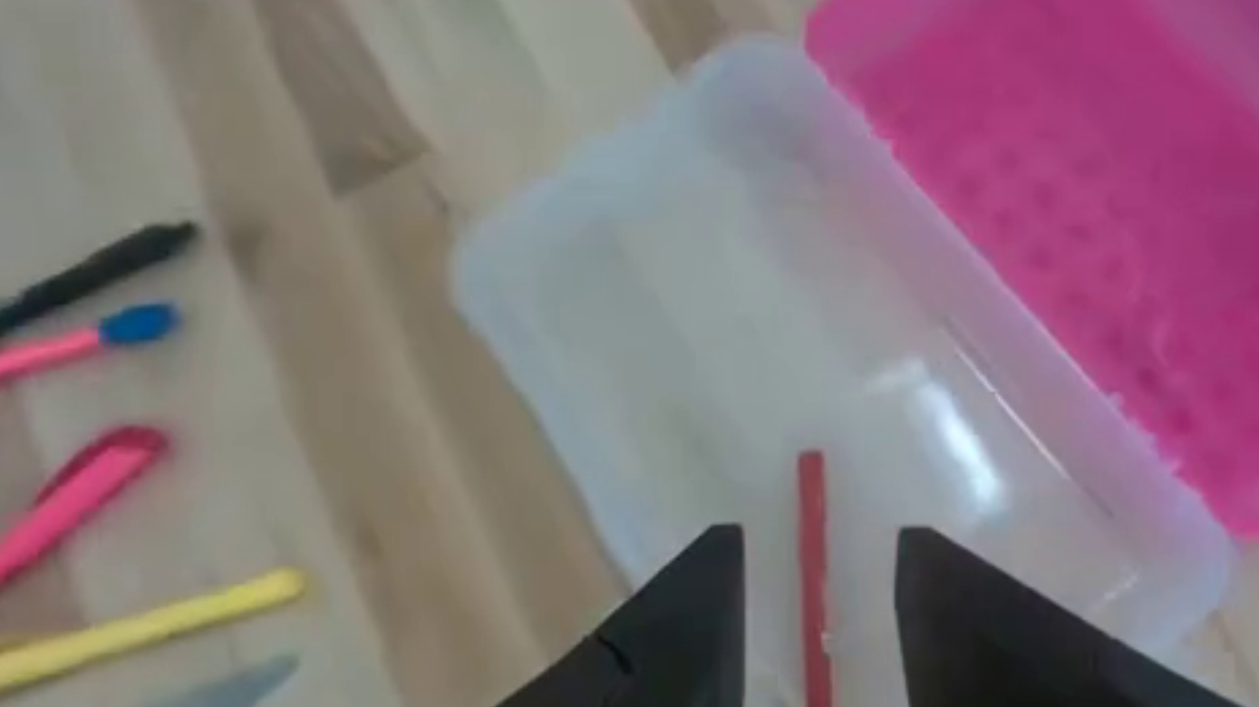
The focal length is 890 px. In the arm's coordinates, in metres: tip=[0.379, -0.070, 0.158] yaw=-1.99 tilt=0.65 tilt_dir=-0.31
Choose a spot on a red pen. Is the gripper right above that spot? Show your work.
Red pen: pixel (811, 591)
Spot straight below the gripper: (819, 628)
Error right in the image ≈ -0.003 m
Error up in the image ≈ 0.011 m
Image right, in the arm's axes = (cos(yaw), sin(yaw)) = (cos(-1.99), sin(-1.99)) = (-0.407, -0.913)
Image up, in the arm's axes = (-sin(yaw), cos(yaw)) = (0.913, -0.407)
Move = error right * image right + error up * image up = -0.003 * (-0.407, -0.913) + 0.011 * (0.913, -0.407) = (0.011, -0.002) m
Target = tip + move = (0.379, -0.070) + (0.011, -0.002) = (0.390, -0.072) m
Distance to move = sqrt(0.011^2 + (-0.002)^2) = 0.011 m
Lined up (within 0.02 m)? 0.011 < 0.02, so yes
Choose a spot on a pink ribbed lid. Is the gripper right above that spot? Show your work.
Pink ribbed lid: pixel (1170, 267)
Spot straight below the gripper: (819, 628)
Error right in the image ≈ 0.116 m
Error up in the image ≈ 0.113 m
Image right, in the arm's axes = (cos(yaw), sin(yaw)) = (cos(-1.99), sin(-1.99)) = (-0.407, -0.913)
Image up, in the arm's axes = (-sin(yaw), cos(yaw)) = (0.913, -0.407)
Move = error right * image right + error up * image up = 0.116 * (-0.407, -0.913) + 0.113 * (0.913, -0.407) = (0.056, -0.152) m
Target = tip + move = (0.379, -0.070) + (0.056, -0.152) = (0.435, -0.222) m
Distance to move = sqrt(0.056^2 + (-0.152)^2) = 0.162 m
Lined up (within 0.02 m)? 0.162 >= 0.02, so no
